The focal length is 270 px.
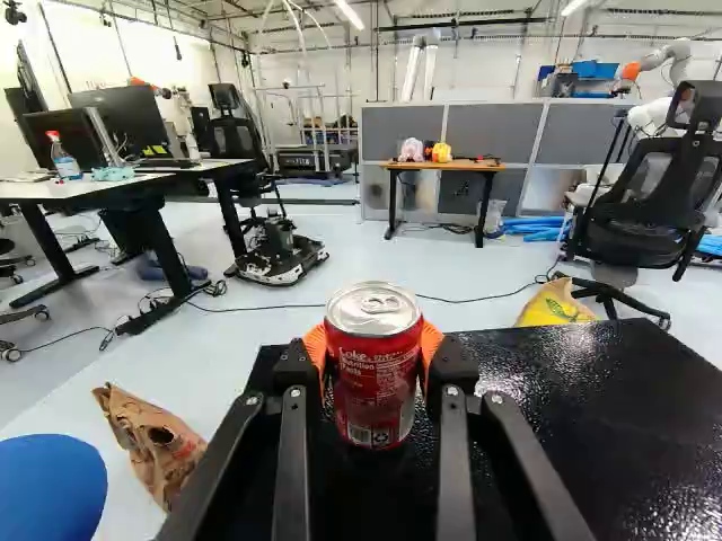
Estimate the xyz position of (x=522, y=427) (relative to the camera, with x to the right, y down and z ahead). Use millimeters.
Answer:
(60, 58, 109)

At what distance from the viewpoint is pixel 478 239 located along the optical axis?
257.9 cm

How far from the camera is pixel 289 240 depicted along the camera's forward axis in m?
2.02

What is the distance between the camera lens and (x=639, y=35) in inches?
205.62

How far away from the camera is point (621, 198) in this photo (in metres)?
1.30

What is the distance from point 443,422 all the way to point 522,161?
3142mm

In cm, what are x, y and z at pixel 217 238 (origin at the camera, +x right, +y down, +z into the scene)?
(-162.0, -46.9, 278.5)

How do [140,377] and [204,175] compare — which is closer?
[140,377]

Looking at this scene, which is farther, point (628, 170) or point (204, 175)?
point (204, 175)

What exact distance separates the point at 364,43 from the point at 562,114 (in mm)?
5426

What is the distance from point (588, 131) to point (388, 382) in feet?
10.74

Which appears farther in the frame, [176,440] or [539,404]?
[176,440]

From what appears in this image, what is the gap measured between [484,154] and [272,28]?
674.6cm

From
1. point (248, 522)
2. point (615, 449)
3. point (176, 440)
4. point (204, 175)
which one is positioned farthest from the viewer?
point (204, 175)

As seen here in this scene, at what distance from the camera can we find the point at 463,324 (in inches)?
63.19

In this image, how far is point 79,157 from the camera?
4.566 feet

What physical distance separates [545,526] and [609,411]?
216 millimetres

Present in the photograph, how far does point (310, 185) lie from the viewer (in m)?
4.86

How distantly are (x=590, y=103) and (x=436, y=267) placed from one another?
1978 mm

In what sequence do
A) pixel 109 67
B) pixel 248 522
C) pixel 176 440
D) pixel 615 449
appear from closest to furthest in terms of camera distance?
pixel 248 522 < pixel 615 449 < pixel 176 440 < pixel 109 67

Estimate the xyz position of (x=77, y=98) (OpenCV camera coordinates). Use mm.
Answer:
(-1597, -1000, 1370)

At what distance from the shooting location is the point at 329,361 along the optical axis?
162 mm

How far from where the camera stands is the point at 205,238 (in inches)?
109.79
